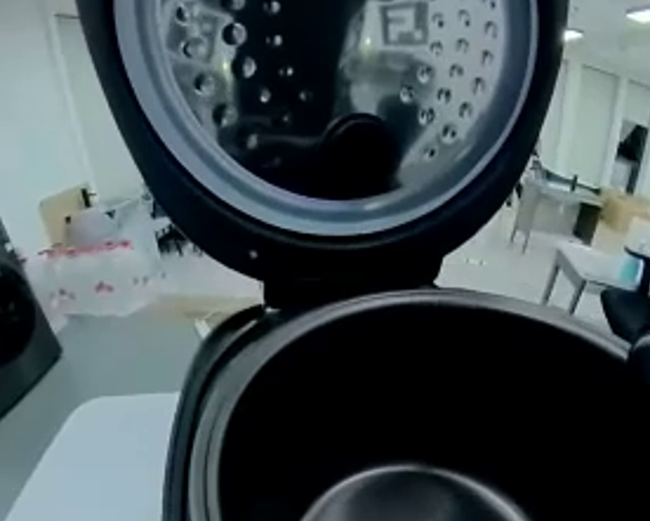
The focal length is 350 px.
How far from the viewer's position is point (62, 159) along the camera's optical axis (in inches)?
97.82

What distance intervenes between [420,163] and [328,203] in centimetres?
6.6

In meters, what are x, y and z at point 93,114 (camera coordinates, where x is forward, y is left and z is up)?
(2.830, 1.933, 1.445)

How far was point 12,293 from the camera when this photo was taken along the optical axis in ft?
4.270

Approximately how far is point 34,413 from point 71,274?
106.0cm

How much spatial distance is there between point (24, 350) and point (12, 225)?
120.5 centimetres

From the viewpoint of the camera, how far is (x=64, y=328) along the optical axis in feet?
6.084

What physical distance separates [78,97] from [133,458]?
341.9cm

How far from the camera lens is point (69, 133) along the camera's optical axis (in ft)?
8.385

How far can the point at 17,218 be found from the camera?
2040 millimetres

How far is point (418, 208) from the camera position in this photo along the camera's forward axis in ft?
0.763

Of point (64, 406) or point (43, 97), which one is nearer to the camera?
point (64, 406)

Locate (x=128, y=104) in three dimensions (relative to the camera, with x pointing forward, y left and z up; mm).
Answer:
(157, 87, 80)

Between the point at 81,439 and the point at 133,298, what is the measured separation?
204.6 centimetres

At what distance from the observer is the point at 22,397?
49.56 inches

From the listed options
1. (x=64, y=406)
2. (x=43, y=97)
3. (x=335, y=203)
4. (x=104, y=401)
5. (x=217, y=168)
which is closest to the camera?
(x=217, y=168)

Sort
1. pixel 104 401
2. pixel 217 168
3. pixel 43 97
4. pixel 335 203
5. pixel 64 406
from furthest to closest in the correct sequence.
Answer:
1. pixel 43 97
2. pixel 64 406
3. pixel 104 401
4. pixel 335 203
5. pixel 217 168

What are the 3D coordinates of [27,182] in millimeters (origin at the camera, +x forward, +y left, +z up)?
(2131, 2081, 741)

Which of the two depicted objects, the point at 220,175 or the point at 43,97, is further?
the point at 43,97

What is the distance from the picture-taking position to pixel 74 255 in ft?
6.531

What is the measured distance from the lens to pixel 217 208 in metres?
0.188

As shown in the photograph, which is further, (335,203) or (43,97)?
(43,97)

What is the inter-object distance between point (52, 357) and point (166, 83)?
199.4cm
